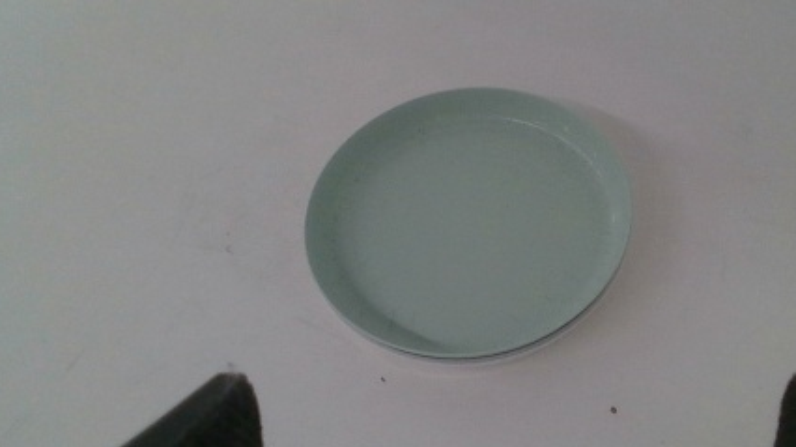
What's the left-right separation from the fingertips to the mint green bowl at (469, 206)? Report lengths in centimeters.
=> left: 1.0
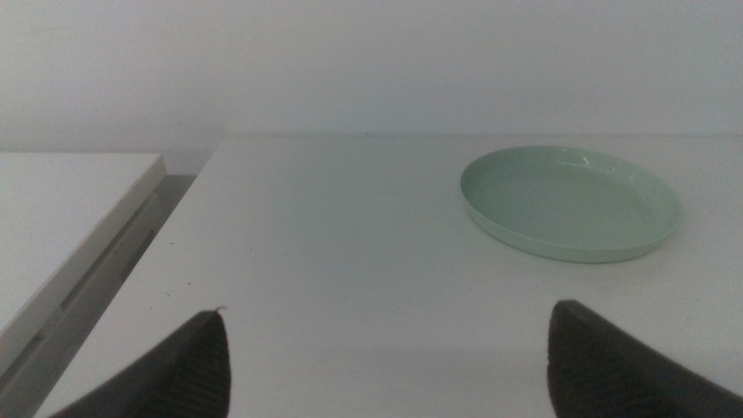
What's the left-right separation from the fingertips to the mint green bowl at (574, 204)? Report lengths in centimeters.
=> right: 18.0
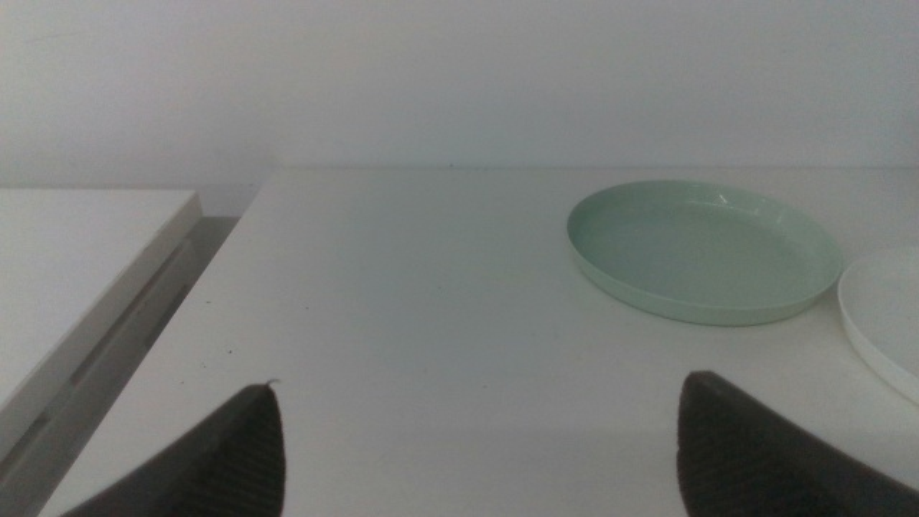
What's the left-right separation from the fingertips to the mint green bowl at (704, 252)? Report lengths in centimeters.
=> right: 17.6
